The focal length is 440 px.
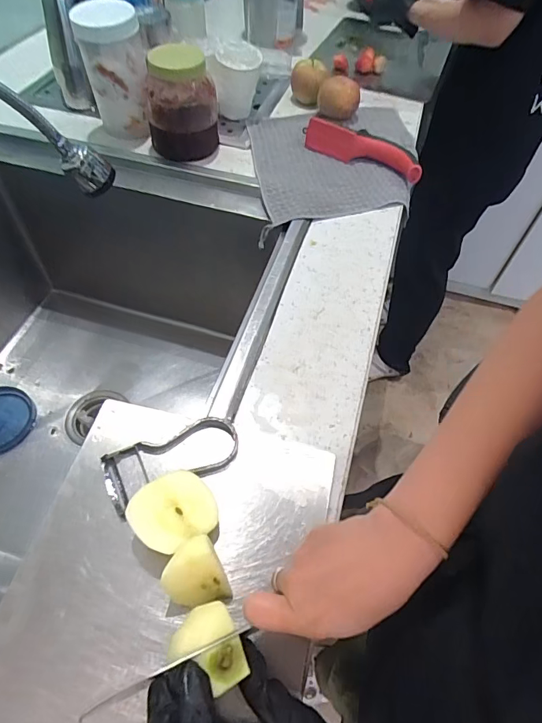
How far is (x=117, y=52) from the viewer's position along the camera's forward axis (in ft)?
2.077

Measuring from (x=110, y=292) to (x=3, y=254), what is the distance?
0.619ft

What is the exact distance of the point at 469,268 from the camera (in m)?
1.381

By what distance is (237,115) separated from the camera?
75.0cm

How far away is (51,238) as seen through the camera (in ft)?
2.549

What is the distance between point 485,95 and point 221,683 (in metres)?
0.917

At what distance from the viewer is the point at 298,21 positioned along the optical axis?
83.7 centimetres

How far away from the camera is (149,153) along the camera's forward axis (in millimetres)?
690

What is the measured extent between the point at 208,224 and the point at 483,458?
21.33 inches

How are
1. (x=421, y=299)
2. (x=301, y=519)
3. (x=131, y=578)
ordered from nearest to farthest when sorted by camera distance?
(x=131, y=578) < (x=301, y=519) < (x=421, y=299)

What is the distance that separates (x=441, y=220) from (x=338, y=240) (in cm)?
53.3

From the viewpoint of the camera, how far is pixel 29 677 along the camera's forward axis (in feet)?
0.984

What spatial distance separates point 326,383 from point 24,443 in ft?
1.779

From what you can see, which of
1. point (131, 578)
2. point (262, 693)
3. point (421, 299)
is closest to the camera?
point (262, 693)

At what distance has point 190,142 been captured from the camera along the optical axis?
0.677m

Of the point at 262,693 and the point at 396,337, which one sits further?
the point at 396,337

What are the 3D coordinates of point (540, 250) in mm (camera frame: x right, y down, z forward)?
(807, -331, 1305)

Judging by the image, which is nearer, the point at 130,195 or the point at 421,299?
the point at 130,195

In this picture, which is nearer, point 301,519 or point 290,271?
point 301,519

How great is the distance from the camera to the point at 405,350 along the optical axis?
1.300 metres

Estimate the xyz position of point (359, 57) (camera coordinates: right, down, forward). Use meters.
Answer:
(0.174, -0.596, 0.855)

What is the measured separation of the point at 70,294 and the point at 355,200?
58.1 cm

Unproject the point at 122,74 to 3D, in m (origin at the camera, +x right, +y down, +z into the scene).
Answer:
(-0.218, -0.420, 0.638)
